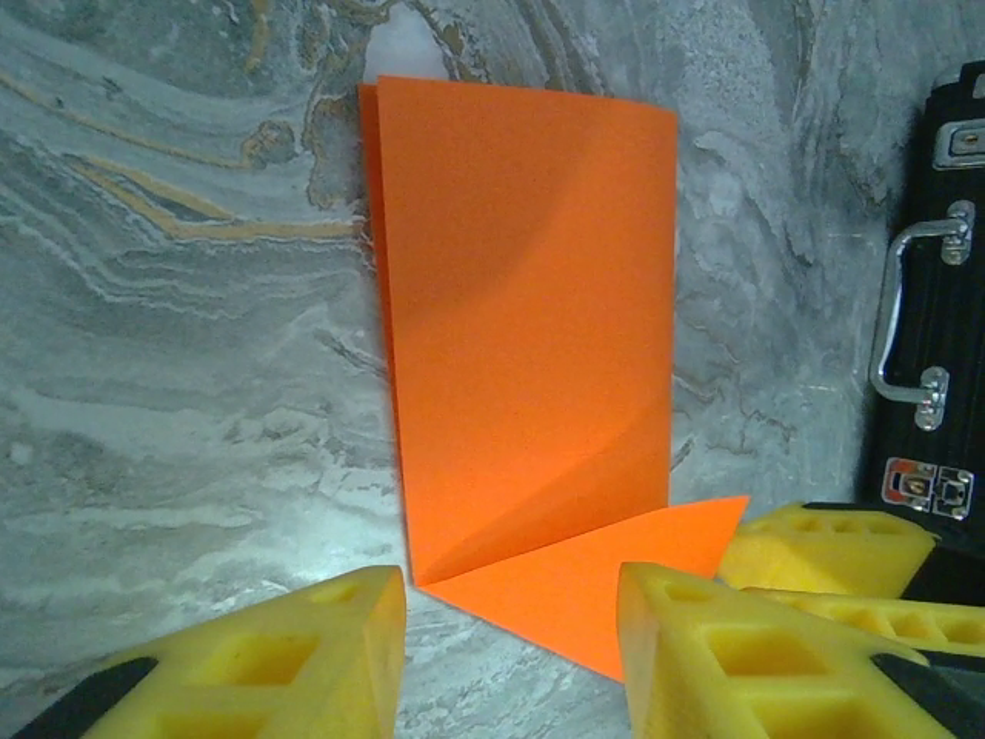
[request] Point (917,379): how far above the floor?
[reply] Measured up from the floor, point (917,379) is at 1 inch.
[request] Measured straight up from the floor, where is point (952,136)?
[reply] Relative to the floor, the height of point (952,136) is 1 inch.
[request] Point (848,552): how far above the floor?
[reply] Point (848,552) is 2 inches above the floor.
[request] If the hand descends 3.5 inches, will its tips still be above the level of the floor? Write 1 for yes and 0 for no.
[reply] 0
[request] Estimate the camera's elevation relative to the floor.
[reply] The camera is 4 inches above the floor.
